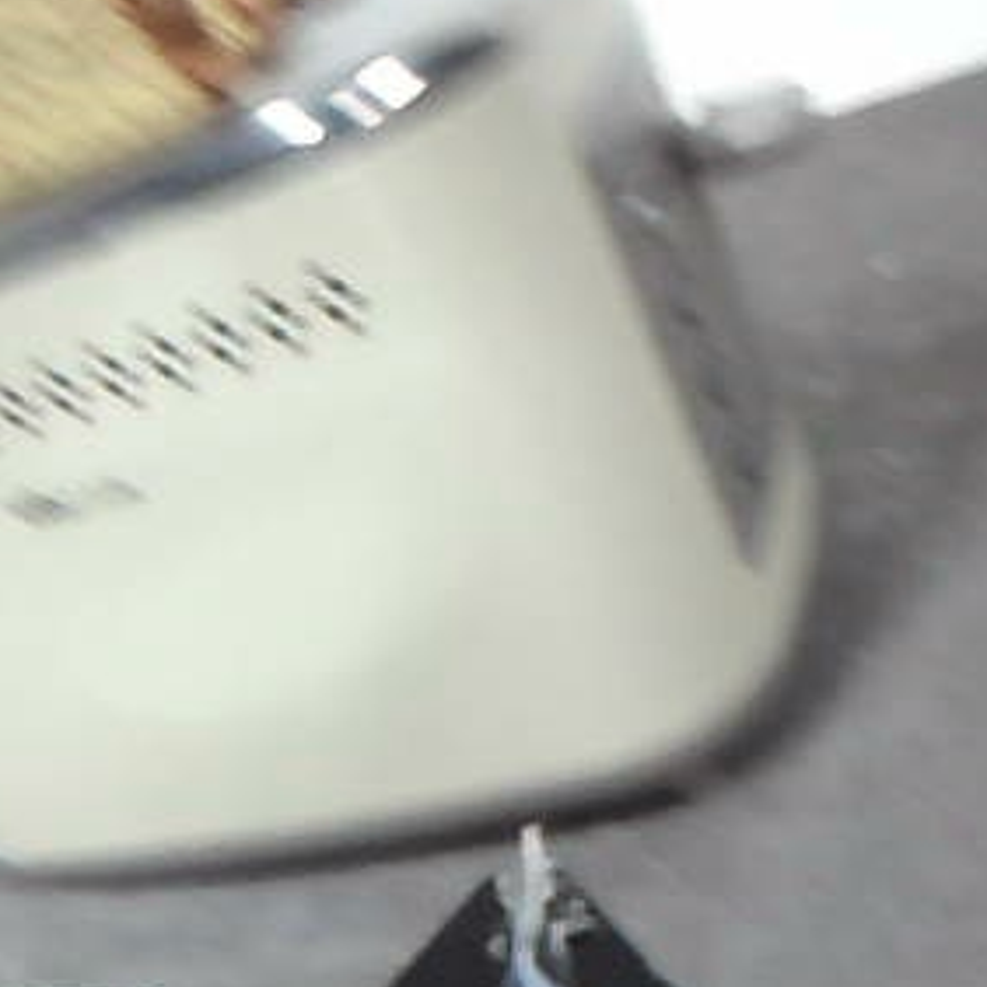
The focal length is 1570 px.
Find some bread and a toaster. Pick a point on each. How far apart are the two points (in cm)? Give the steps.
Bread: at (36, 54), depth: about 32.0 cm
Toaster: at (327, 477), depth: about 33.1 cm
Difference in the image plane: about 10.2 cm
Depth difference = 33.1 - 32.0 = 1.1 cm
Straight-line distance = sqrt(difference in the image plane^2 + depth difference^2) = sqrt(10.2^2 + 1.1^2) = 10.3 cm
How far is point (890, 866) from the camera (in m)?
0.336
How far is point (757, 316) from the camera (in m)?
0.595
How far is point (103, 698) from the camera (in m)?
0.386
